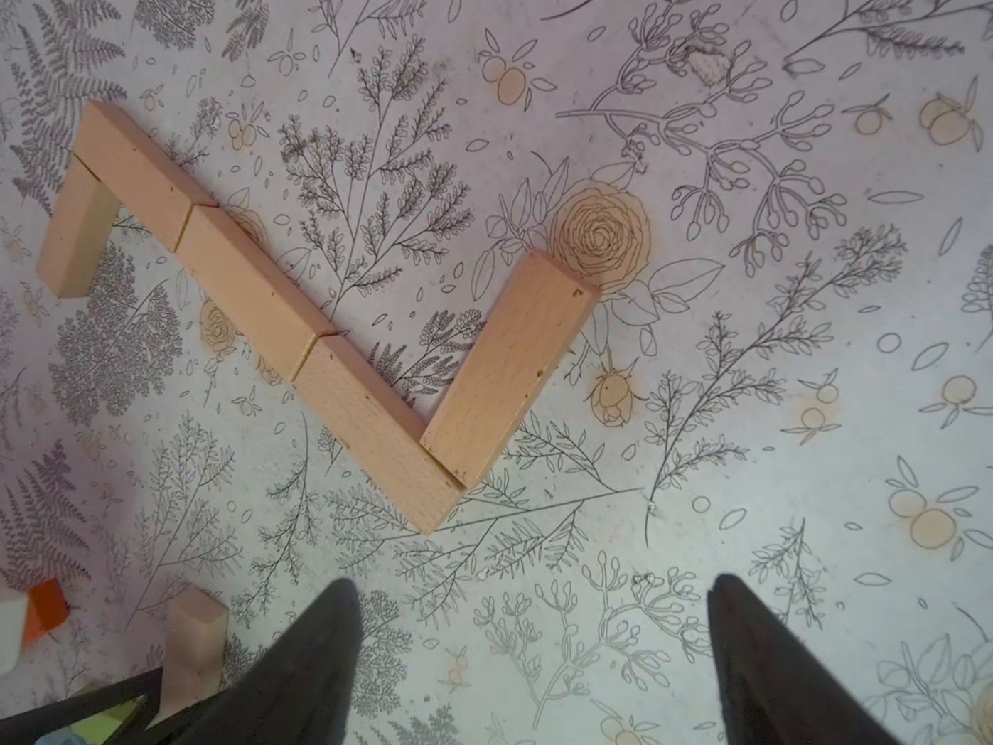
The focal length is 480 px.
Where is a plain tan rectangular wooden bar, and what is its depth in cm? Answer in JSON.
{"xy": [121, 154], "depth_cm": 24.4}
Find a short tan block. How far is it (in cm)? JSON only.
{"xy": [537, 317], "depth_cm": 17.6}
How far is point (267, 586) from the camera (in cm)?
26.3
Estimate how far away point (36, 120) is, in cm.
28.8
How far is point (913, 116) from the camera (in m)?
0.144
